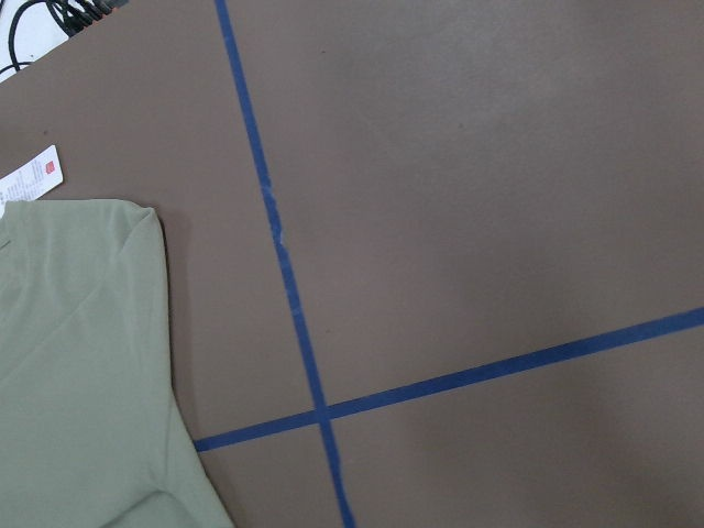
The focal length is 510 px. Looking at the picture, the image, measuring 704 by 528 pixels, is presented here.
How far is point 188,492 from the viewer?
0.401 metres

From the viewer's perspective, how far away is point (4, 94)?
521mm

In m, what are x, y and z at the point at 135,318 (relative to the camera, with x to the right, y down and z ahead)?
(-0.186, 0.048, 0.434)

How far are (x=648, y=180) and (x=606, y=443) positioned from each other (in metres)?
0.164

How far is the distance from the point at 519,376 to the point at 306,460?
16.6 centimetres

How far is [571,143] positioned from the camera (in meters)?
0.331

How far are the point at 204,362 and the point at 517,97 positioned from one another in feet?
1.019

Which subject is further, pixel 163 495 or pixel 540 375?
pixel 163 495

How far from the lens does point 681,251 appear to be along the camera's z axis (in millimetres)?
305

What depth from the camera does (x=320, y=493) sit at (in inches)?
14.57

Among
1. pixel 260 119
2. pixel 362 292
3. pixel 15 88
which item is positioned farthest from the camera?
pixel 15 88

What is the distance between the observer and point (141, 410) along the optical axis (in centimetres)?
42.7

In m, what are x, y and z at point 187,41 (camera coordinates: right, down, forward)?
(-0.145, -0.193, 0.445)

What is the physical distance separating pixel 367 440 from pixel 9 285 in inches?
15.21

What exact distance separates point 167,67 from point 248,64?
0.082 meters

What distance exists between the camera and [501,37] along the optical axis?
1.154ft

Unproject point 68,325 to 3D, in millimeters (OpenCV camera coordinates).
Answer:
(-260, 57, 464)

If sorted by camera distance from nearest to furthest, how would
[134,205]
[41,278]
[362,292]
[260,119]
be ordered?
[362,292] < [260,119] < [134,205] < [41,278]

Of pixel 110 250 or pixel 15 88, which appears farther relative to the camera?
pixel 15 88

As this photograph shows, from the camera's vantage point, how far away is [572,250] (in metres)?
0.326

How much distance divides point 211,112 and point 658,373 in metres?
0.380

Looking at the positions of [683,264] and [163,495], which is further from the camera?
[163,495]

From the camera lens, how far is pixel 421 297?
35.7cm
